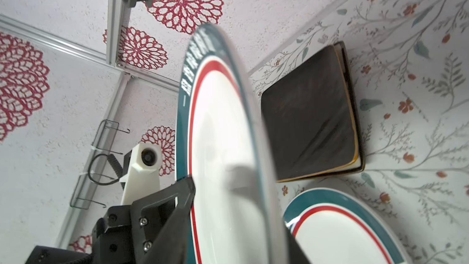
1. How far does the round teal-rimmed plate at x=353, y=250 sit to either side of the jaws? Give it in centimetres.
16.7 right
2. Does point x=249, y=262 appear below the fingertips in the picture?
yes
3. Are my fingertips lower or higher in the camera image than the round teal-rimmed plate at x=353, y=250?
higher
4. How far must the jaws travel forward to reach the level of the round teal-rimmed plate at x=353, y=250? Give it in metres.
0.096
